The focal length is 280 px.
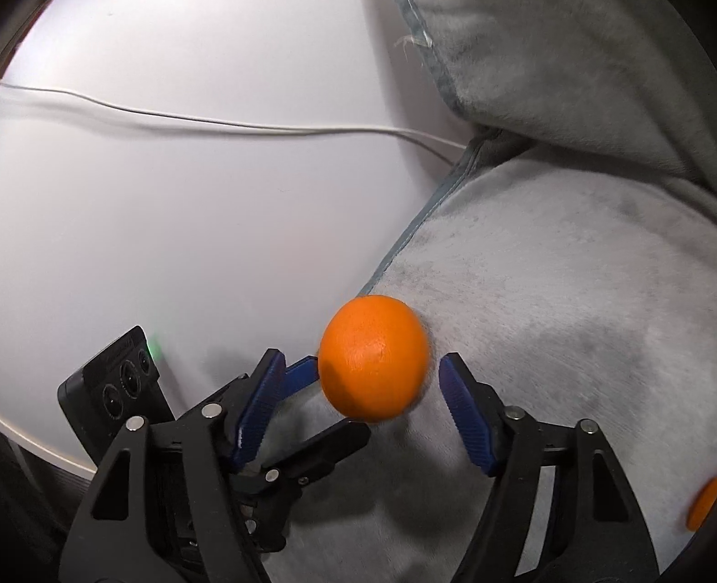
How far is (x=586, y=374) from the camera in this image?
0.098m

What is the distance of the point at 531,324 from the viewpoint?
0.425 feet

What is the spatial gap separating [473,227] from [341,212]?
0.314 ft

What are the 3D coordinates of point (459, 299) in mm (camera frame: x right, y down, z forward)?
(63, 5, 169)

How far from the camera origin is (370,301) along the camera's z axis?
0.516 feet

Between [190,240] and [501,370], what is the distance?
8.00 inches

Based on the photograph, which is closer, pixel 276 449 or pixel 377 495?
pixel 377 495

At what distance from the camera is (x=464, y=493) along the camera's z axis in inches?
4.39

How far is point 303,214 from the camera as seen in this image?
0.187 m

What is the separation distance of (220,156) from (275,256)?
8.0 centimetres

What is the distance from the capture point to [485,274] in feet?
0.533

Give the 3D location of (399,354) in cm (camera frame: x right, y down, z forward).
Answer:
(2.1, 3.2, 14.0)

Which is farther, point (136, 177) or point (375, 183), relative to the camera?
point (375, 183)

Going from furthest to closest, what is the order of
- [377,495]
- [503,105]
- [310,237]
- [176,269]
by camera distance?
[310,237] > [176,269] > [377,495] > [503,105]

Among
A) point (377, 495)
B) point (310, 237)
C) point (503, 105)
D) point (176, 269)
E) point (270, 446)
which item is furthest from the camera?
point (270, 446)

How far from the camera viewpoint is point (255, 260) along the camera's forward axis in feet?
0.609

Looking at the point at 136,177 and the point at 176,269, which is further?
the point at 176,269

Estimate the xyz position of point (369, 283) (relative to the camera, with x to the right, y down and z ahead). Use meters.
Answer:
(0.009, -0.007, 0.232)

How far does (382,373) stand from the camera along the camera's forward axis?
13.7 centimetres

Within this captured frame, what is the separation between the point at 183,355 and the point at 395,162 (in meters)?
0.226

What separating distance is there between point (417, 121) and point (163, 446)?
0.786 ft

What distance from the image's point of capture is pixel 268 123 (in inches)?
5.74

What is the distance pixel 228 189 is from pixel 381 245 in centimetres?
12.8
